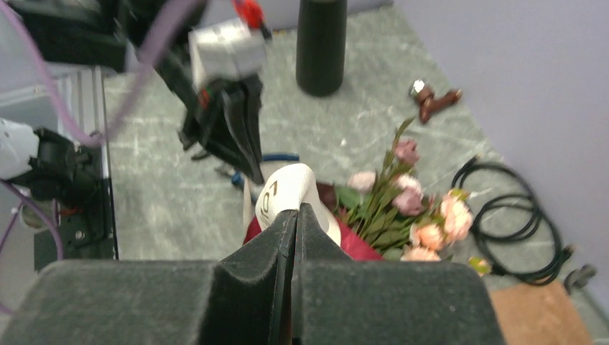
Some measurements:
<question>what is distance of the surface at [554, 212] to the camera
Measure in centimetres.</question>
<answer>52.2 centimeters, roughly.</answer>
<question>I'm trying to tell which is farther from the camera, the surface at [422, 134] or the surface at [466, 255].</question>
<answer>The surface at [422, 134] sits farther back.</answer>
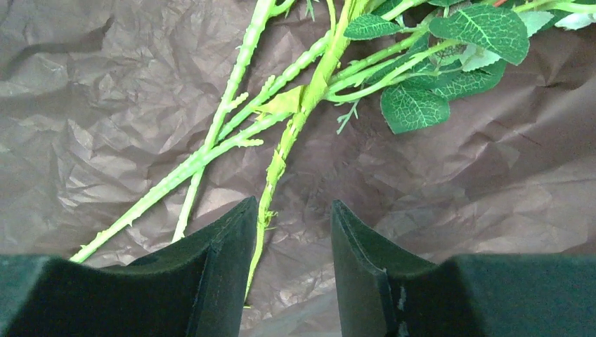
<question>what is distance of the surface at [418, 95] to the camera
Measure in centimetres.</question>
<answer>15.4 centimeters, roughly.</answer>
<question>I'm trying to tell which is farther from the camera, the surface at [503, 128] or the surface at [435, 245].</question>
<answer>The surface at [435, 245] sits farther back.</answer>
